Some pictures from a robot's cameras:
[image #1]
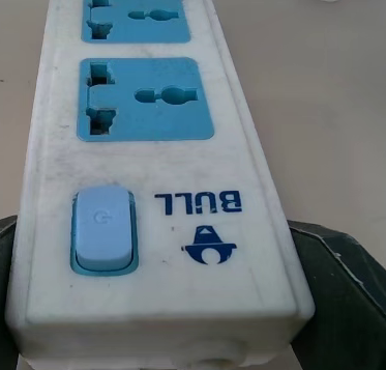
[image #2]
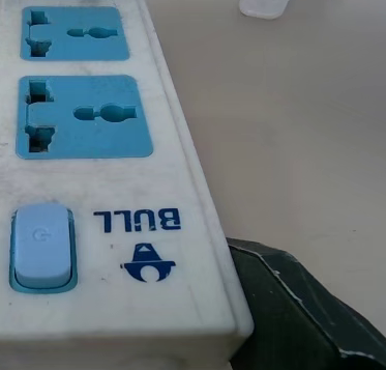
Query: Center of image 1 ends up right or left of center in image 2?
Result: left
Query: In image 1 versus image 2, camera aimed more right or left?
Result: left
